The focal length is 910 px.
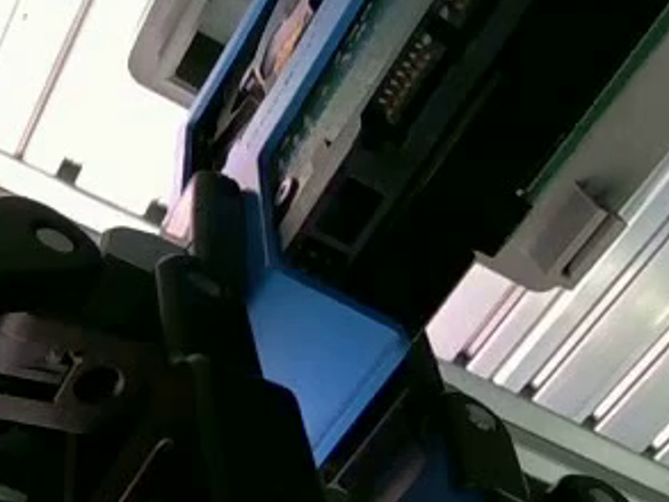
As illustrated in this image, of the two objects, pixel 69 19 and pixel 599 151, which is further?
pixel 599 151

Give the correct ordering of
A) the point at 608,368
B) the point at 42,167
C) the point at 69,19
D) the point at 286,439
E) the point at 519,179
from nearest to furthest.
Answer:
the point at 286,439, the point at 519,179, the point at 69,19, the point at 42,167, the point at 608,368

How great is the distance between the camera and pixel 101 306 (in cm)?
11.3

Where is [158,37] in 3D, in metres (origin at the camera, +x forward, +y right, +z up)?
(0.335, -0.065, 0.078)

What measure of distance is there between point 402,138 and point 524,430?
346 millimetres

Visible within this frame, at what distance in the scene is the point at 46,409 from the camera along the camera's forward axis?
0.348 feet

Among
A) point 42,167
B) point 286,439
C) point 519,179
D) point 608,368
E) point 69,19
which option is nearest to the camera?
point 286,439

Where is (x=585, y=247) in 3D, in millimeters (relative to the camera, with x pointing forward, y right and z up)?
(377, 99, 0)

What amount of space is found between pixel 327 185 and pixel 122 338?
0.134ft

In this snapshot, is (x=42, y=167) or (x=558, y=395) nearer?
(x=42, y=167)

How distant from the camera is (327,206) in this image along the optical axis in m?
0.14

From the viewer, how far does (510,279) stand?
1.326 feet

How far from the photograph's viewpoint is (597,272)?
41.6cm

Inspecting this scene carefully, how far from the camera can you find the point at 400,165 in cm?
13.3

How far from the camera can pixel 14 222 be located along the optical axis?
108mm

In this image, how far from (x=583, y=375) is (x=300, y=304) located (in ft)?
1.09

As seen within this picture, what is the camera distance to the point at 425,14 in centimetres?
13.2

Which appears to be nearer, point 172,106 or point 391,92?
point 391,92

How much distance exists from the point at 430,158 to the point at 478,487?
4.8cm

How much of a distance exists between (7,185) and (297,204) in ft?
0.84

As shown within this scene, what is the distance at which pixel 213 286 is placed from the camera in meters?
0.12

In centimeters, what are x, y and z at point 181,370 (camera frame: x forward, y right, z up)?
(9.5, -1.6, -1.3)
